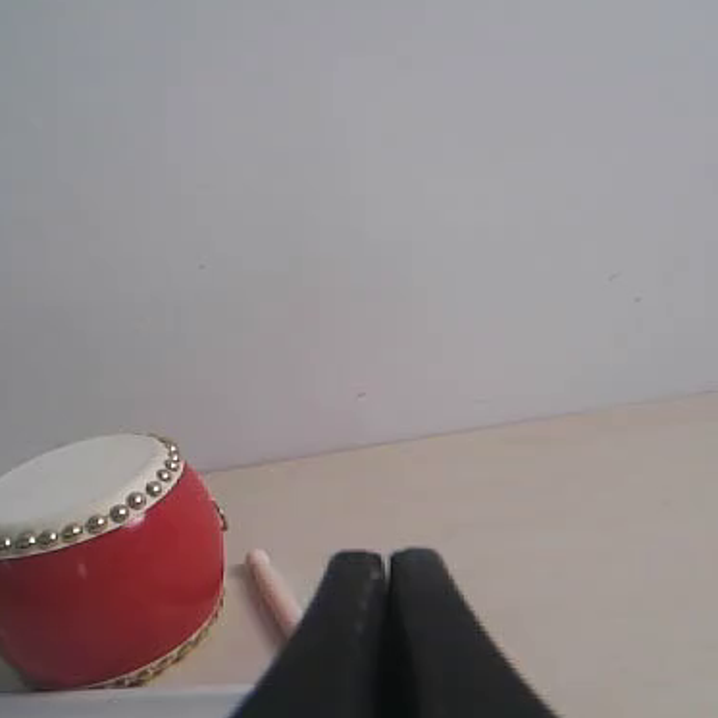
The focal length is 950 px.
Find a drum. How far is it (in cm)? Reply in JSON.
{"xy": [91, 559], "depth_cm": 49.4}
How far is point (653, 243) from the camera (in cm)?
64.2
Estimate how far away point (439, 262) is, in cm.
65.7
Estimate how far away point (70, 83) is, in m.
0.623
